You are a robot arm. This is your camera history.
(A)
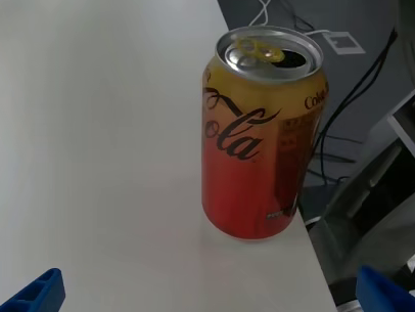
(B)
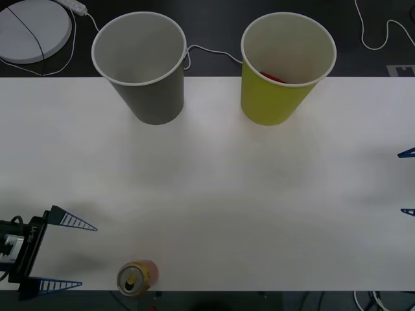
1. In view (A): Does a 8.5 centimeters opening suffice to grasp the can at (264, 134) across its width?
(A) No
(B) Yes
B
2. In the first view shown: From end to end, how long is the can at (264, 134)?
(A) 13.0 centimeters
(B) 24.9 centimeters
A
